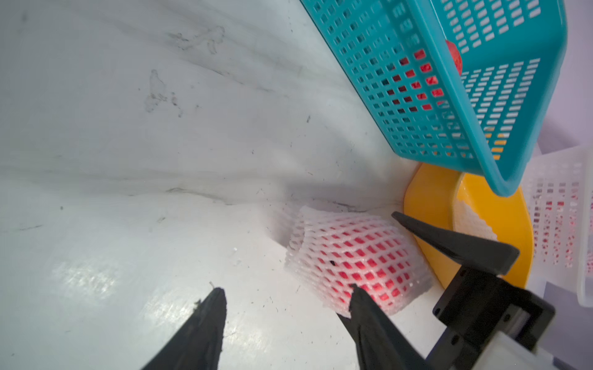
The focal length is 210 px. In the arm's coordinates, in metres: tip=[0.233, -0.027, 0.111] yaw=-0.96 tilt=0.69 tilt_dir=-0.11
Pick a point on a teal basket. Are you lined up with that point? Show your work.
Teal basket: at (464, 124)
Spot straight below the gripper: (239, 248)
Error right in the picture ≈ 0.135 m
Error up in the picture ≈ 0.091 m
Picture right, in the arm's axes = (cos(yaw), sin(yaw)) = (cos(-0.96), sin(-0.96)) = (0.574, -0.819)
Picture up, in the arm's axes = (-sin(yaw), cos(yaw)) = (0.819, 0.574)
Move = error right × picture right + error up × picture up = 0.135 × (0.574, -0.819) + 0.091 × (0.819, 0.574) = (0.152, -0.058) m
Target = tip + move = (0.233, -0.027) + (0.152, -0.058) = (0.385, -0.085) m
Length of the move = √(0.152² + (-0.058)²) = 0.163 m
Lined up (within 0.02 m)? 0.163 ≥ 0.02, so no
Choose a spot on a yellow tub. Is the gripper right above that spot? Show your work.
Yellow tub: at (439, 185)
Spot straight below the gripper: (239, 248)
Error right in the picture ≈ 0.211 m
Error up in the picture ≈ 0.050 m
Picture right, in the arm's axes = (cos(yaw), sin(yaw)) = (cos(-0.96), sin(-0.96)) = (0.574, -0.819)
Picture up, in the arm's axes = (-sin(yaw), cos(yaw)) = (0.819, 0.574)
Move = error right × picture right + error up × picture up = 0.211 × (0.574, -0.819) + 0.050 × (0.819, 0.574) = (0.162, -0.144) m
Target = tip + move = (0.233, -0.027) + (0.162, -0.144) = (0.395, -0.171) m
Length of the move = √(0.162² + (-0.144)²) = 0.217 m
Lined up (within 0.02 m)? 0.217 ≥ 0.02, so no
